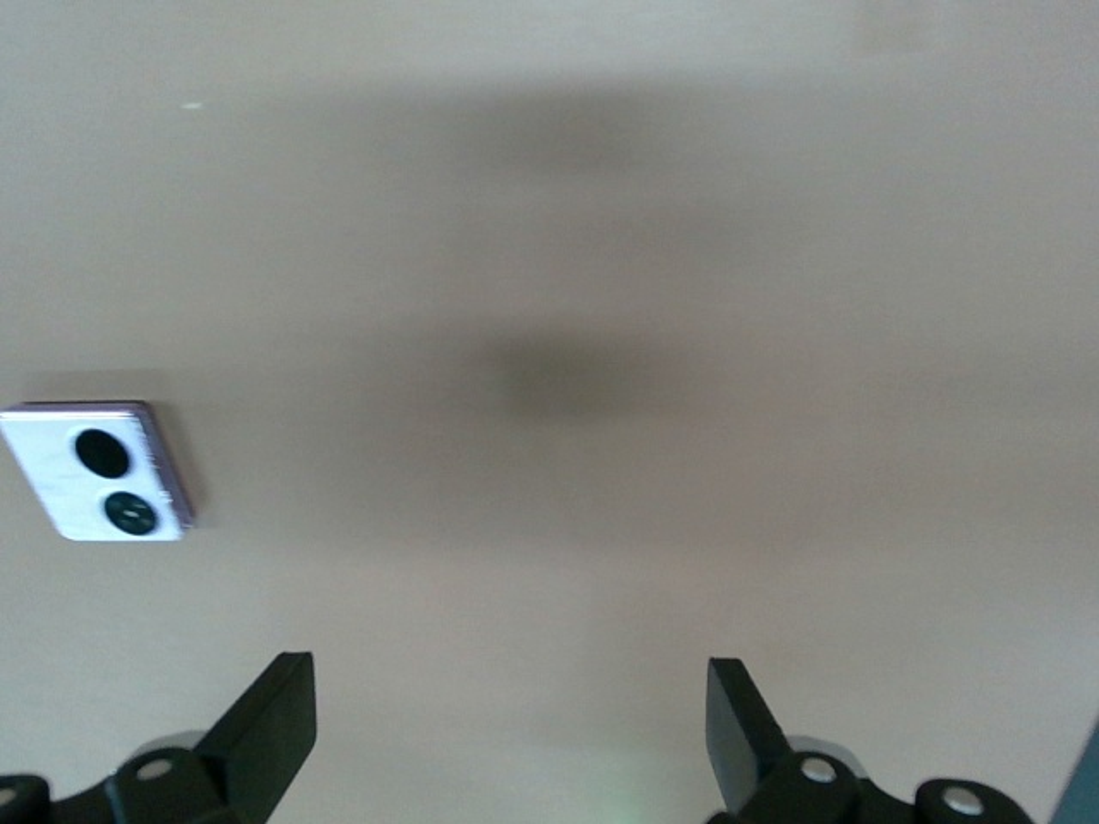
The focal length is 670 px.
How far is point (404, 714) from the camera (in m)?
0.470
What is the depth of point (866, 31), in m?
0.249
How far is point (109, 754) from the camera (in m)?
0.512
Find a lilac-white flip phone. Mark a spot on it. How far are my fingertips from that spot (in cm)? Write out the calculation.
Where the fingertips would meet: pixel (513, 671), depth ≈ 16.4 cm
Lilac-white flip phone: pixel (102, 472), depth ≈ 36.2 cm
Forward = object depth − fingertip depth = 36.2 − 16.4 = 19.8 cm
Right of the fingertips ≈ -23.8 cm
Down from the fingertips ≈ -3.3 cm
Distance = √(forward² + right² + down²) = √(19.8² + (-23.8)² + (-3.3)²) = 31.1 cm
